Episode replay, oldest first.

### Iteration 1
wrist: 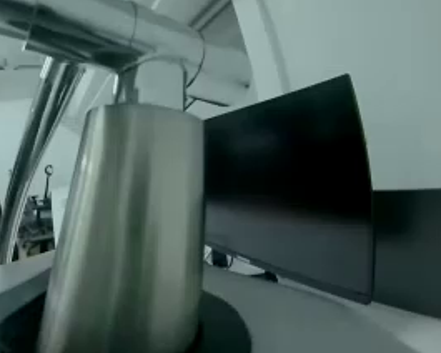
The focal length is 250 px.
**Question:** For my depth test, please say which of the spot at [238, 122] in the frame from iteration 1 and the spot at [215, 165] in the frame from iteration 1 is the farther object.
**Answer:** The spot at [215, 165] in the frame from iteration 1.

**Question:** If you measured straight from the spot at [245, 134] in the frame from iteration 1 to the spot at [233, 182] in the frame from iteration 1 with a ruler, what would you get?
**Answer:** 126 mm.


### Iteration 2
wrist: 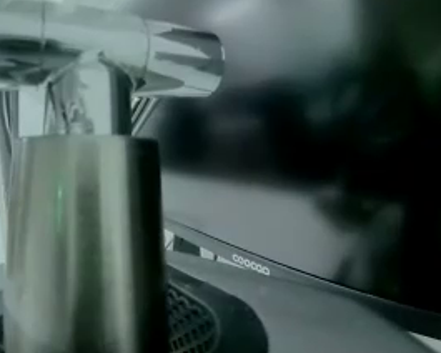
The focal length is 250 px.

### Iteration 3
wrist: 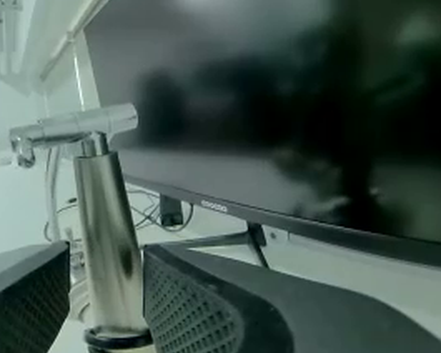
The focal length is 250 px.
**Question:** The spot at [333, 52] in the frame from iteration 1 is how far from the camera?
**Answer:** 586 mm.

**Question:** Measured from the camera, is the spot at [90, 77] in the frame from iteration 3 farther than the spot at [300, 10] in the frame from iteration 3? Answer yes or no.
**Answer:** Yes.

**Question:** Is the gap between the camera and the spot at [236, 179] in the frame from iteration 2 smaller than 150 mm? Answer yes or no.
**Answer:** No.

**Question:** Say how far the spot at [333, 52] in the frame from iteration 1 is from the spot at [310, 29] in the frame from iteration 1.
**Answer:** 87 mm.

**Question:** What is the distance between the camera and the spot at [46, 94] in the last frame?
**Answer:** 2788 mm.

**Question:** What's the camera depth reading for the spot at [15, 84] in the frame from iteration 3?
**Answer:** 2817 mm.

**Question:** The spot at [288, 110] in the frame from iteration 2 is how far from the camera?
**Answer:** 191 mm.

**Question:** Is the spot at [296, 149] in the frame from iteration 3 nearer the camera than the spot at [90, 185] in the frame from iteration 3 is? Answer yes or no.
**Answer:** No.

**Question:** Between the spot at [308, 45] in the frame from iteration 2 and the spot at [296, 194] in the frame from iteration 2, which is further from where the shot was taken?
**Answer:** The spot at [296, 194] in the frame from iteration 2.

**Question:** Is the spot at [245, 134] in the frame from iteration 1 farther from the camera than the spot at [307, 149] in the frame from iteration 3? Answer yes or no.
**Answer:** Yes.

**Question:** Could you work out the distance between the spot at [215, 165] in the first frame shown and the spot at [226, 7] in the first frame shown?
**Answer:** 784 mm.

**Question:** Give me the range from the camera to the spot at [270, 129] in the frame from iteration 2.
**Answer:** 206 mm.

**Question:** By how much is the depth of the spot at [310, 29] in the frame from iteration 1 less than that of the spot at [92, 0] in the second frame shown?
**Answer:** 498 mm.

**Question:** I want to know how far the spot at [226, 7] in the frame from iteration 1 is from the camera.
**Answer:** 1001 mm.

